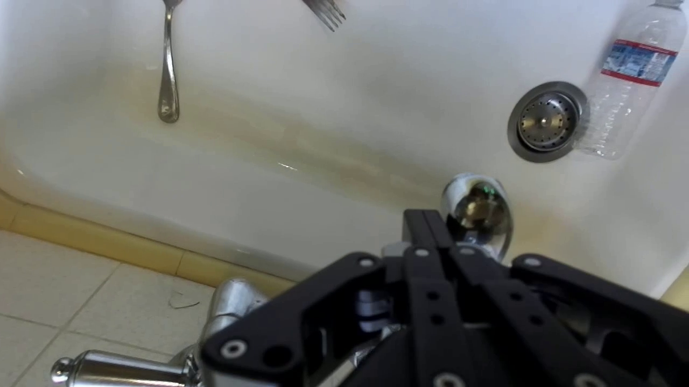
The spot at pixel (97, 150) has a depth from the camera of 44 cm.
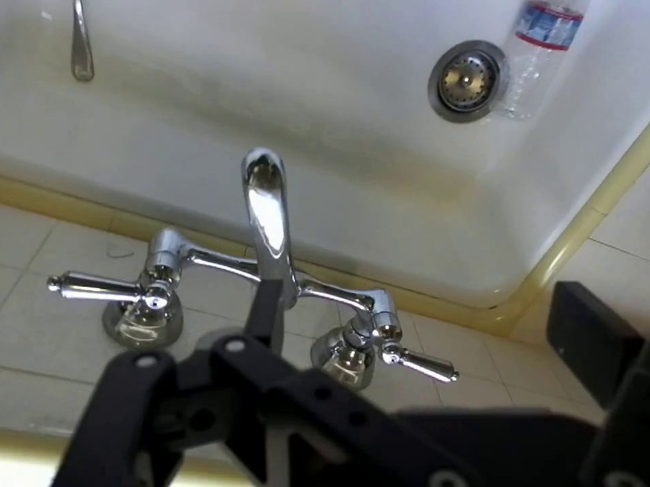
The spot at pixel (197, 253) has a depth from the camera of 42 cm.
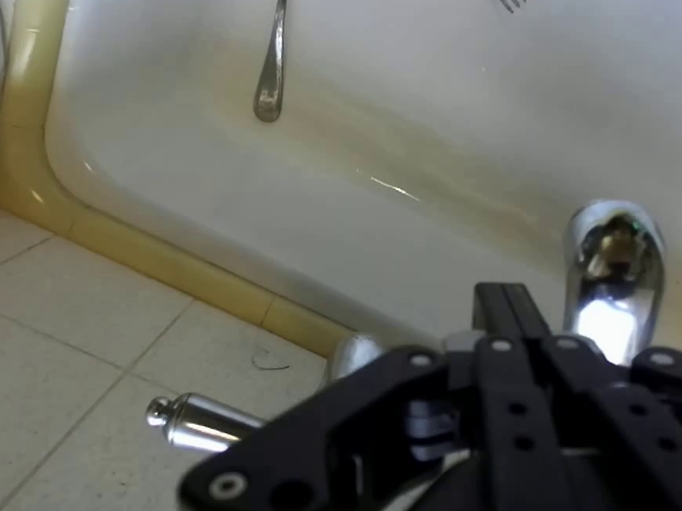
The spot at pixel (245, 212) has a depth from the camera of 47 cm.
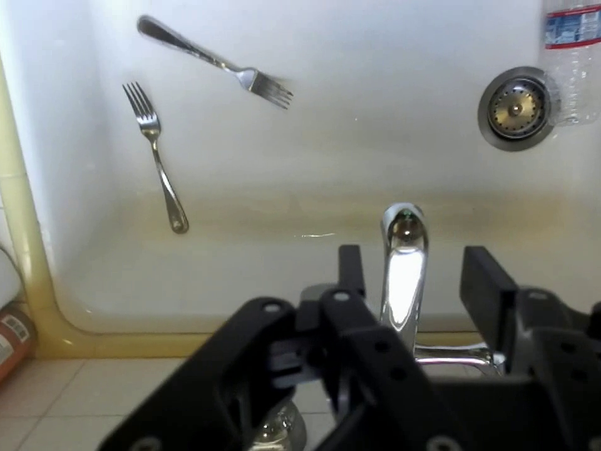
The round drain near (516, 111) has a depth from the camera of 61 cm.
